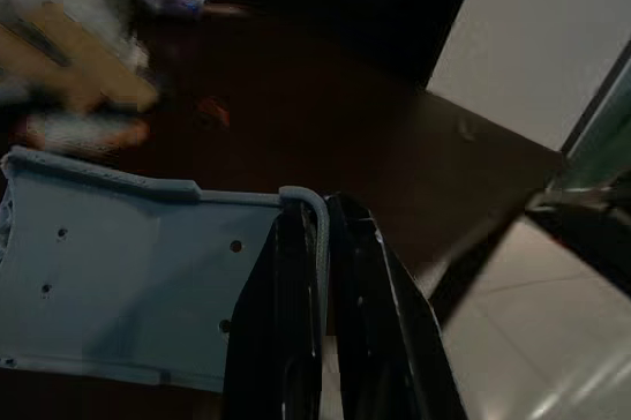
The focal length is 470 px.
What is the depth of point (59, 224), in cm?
12.5
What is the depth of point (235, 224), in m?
0.119
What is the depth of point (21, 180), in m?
0.129
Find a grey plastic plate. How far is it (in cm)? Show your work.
Location: (117, 272)
Edges: (134, 380), (163, 180)
Apparent size = sqrt((163 - 134)^2 + (380 - 180)^2) = 202 px
True size ≈ 4.8 cm
Depth = focal length * true size / apparent size = 470 * 4.8 / 202 = 11.2 cm
